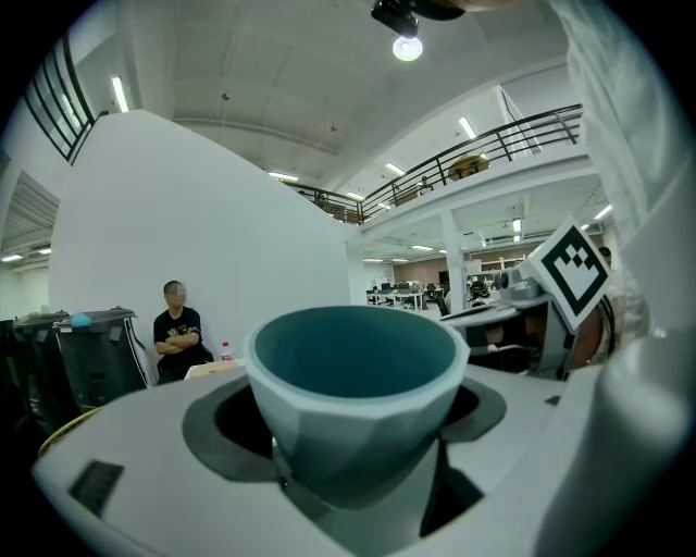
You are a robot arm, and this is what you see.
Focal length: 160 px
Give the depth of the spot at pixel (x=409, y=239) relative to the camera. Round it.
5.5 m.
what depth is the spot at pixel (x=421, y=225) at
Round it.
3.7 m.
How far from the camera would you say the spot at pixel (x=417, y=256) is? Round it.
7.7 m.
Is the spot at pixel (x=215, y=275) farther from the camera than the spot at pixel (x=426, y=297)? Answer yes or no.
No.
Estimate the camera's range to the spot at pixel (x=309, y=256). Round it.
2.0 m.
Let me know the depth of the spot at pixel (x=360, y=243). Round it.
4.8 m.
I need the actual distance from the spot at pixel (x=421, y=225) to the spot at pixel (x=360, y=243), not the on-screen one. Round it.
1.8 m.
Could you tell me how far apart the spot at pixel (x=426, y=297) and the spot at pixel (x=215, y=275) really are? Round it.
7.9 m.
